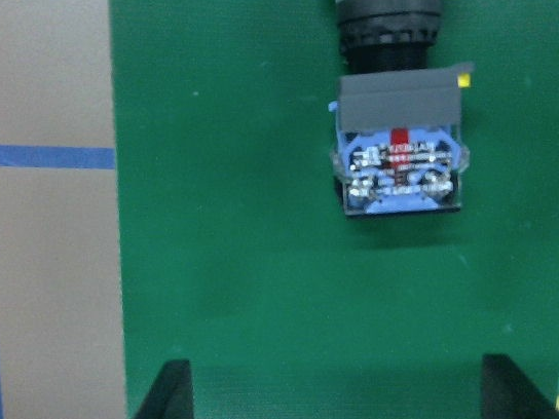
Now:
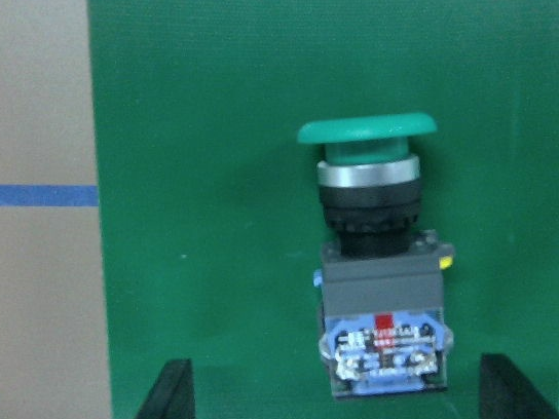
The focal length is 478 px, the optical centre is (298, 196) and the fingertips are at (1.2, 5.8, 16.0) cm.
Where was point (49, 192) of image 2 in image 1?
[59, 154]
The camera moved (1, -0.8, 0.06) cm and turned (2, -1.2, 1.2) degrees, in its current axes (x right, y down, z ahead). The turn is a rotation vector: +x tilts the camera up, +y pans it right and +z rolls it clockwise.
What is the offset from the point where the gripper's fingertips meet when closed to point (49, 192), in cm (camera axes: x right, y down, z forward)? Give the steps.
Same point in image 1: (59, 154)
Lens distortion: small
Without the rotation = (59, 154) rotated by (-2, 1.2, -1.2) degrees = (71, 176)
Shift in x = 71 - 49 = 22 px
Pixels from centre = 71 - 298 = -227 px
Depth = (focal length · move right - pixels from centre · move ahead) / shift = (478 · 1 - (-227) · 0.06) / 22 = (478 - (-13.62)) / 22 = 491.62 / 22 = 22.3 cm
Right of the camera = (x - centre x) · depth / focal length = (49 - 298) · 22.3 / 478 = -11.6 cm
Down from the camera = (y - centre y) · depth / focal length = (192 - 196) · 22.3 / 478 = -0.2 cm
Offset = (right, down, depth) - fingertips = (-11.6, -0.2, 22.3) - (1.2, 5.8, 16.0) = (-12.8, -6.0, 6.3) cm
If I closed now, would that point be between the fingertips? no
